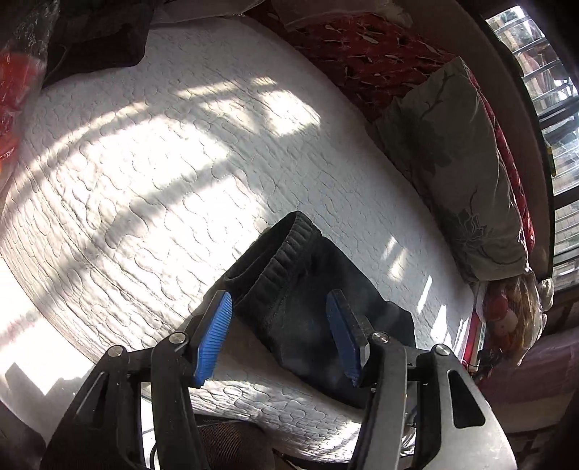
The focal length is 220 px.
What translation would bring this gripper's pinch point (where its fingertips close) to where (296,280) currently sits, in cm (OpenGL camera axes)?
(1.5, -0.1, -5.5)

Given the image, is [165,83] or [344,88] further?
[344,88]

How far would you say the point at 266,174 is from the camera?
22.5 centimetres

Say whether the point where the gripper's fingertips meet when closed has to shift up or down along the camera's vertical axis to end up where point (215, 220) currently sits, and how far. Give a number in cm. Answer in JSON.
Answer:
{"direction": "up", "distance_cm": 4.9}

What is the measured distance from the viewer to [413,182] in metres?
0.426

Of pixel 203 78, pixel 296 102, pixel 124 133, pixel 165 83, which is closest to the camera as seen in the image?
pixel 124 133

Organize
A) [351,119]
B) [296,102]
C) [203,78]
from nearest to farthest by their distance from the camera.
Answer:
1. [203,78]
2. [296,102]
3. [351,119]

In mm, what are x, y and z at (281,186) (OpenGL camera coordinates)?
(3, 53, -231)

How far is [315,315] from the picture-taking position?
0.193 m

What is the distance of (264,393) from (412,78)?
1.920ft

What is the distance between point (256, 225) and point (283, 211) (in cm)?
3.6

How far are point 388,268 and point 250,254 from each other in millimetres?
212

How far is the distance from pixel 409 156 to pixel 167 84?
0.448 metres

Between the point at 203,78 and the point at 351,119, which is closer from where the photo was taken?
the point at 203,78

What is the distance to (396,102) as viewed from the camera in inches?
13.51

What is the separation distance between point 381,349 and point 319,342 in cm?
13.7

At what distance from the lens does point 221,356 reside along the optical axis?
0.171m

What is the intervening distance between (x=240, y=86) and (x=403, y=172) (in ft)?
1.195

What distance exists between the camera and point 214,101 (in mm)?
218

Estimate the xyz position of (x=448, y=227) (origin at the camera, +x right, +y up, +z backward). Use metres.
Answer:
(0.437, 0.026, -0.454)

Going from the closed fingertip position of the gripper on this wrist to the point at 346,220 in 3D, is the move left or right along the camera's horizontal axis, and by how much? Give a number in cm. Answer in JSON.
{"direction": "right", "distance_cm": 8.6}

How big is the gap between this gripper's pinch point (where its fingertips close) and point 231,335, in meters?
0.080

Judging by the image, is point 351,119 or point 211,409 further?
point 351,119

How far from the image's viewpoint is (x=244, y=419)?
0.582 ft

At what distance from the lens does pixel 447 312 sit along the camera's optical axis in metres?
0.407

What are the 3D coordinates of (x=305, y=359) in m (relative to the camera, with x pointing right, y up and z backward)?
(0.025, -0.113, -0.182)

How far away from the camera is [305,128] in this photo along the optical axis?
0.280 meters
